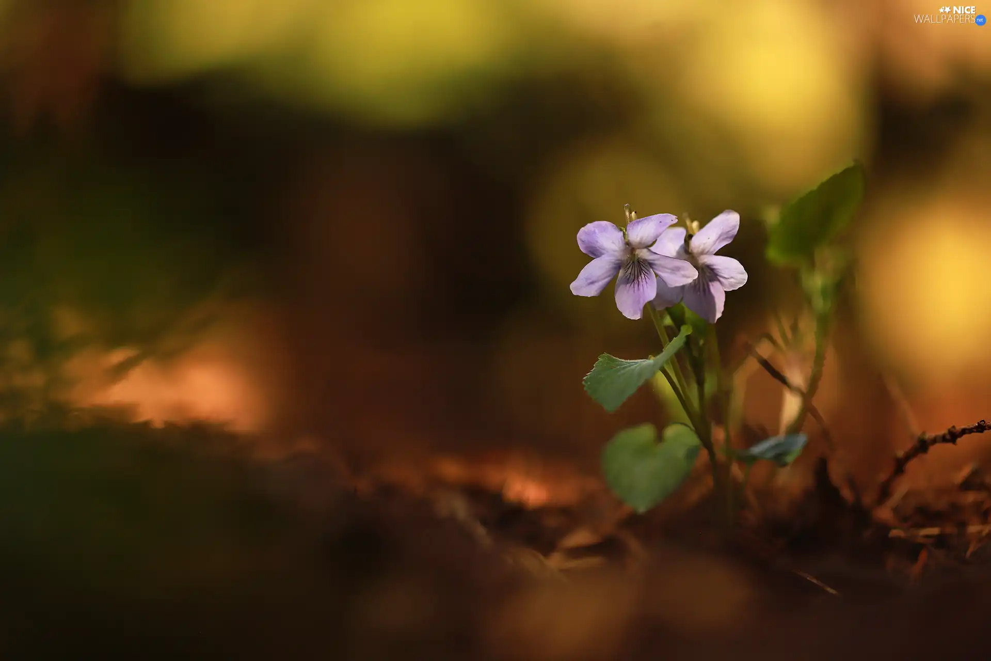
Q1. I'm curious how wide the green stem at [815, 372] is.
A1. 0.2 centimeters

Q2. When you look at this photo, can you tell me which of the two, the pair of violet flowers or the thin brown twig at [793, 390], is positioned farther away from the camera that took it?
A2. The thin brown twig

Q3. Guess the length of the small green leaf at [626, 374].
A3. 1.7 centimeters

Q4. I'd like to know the distance between the curved flower stem at [673, 361] and the green stem at [815, 372].
A4. 3.7 centimeters

